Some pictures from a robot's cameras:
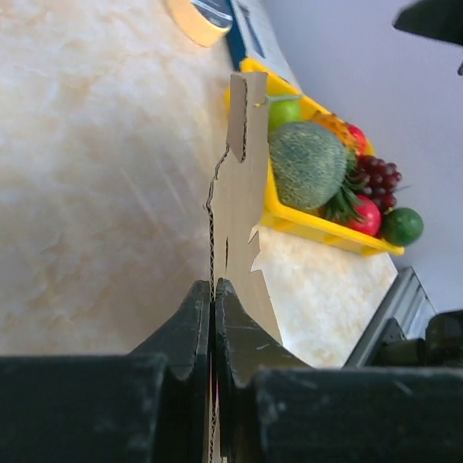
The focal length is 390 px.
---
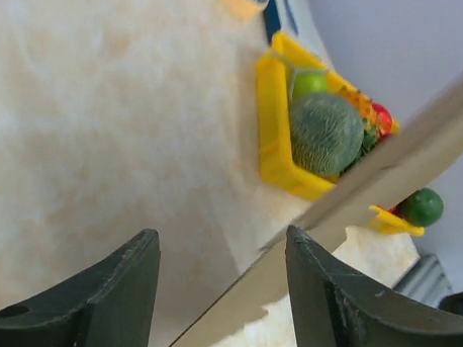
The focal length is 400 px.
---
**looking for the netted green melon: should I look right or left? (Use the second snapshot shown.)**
Right

